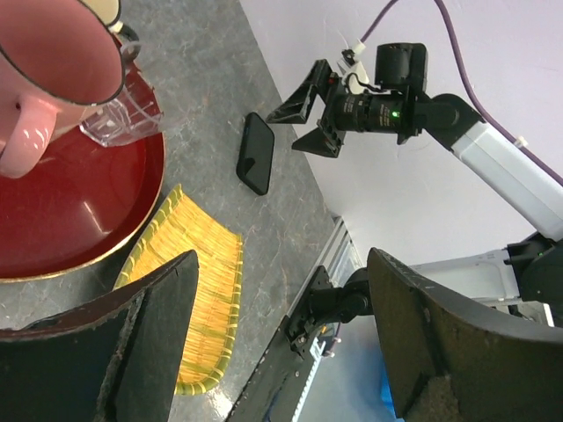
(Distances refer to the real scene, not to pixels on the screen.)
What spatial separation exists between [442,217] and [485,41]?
0.370m

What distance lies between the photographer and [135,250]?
335 mm

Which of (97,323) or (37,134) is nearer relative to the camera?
(97,323)

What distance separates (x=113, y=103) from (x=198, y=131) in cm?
15.5

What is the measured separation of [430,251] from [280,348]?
489 millimetres

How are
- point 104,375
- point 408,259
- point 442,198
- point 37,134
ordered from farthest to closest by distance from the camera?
point 408,259
point 442,198
point 37,134
point 104,375

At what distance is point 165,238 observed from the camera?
0.384 meters

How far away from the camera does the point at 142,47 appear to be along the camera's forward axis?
0.451m

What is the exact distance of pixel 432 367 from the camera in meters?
0.083

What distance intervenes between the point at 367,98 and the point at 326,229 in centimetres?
37.1

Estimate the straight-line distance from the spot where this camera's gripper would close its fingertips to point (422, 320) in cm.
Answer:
7.2

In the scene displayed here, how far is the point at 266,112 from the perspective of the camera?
0.698m

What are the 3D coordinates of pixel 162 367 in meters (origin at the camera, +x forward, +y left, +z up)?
(0.105, 0.038, -0.048)

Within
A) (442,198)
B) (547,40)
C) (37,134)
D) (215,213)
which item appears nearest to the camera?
(37,134)

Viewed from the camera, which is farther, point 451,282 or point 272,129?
point 272,129

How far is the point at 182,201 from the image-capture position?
411mm

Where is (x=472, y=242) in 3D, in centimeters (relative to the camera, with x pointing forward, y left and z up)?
(79.9, -43.4, -7.0)

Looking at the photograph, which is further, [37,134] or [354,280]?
[354,280]

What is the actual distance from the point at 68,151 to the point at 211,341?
25.6 cm

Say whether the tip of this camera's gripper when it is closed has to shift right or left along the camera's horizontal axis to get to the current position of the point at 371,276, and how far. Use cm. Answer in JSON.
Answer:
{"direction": "right", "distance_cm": 3.6}

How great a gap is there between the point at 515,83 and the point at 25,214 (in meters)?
0.757

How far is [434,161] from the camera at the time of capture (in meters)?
0.752

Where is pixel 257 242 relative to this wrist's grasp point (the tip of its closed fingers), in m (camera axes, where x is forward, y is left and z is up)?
(0.417, 0.046, -0.031)

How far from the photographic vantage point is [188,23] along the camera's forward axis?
549 mm

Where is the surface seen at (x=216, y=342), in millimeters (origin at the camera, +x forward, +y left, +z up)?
(408, 83, -155)

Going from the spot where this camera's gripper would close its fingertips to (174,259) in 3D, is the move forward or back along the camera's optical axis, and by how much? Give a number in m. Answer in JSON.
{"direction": "back", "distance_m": 0.021}

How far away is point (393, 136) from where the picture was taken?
76.0 cm
